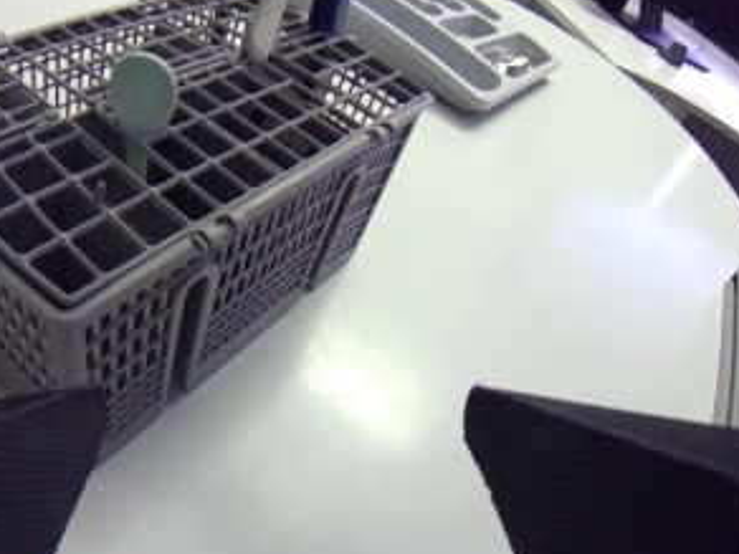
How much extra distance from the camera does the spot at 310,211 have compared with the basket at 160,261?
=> Depth difference is 8.7 cm.
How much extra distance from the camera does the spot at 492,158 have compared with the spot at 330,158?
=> Depth difference is 29.9 cm.
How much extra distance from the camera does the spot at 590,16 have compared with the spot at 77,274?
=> Depth difference is 107.0 cm.
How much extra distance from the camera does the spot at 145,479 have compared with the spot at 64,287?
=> Depth difference is 7.5 cm.
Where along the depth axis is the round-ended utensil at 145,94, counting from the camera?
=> Looks like 17.2 cm.
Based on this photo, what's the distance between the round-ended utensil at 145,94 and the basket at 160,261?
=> About 6.1 cm, straight-line.
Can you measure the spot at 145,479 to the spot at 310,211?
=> Just about 13.6 cm.
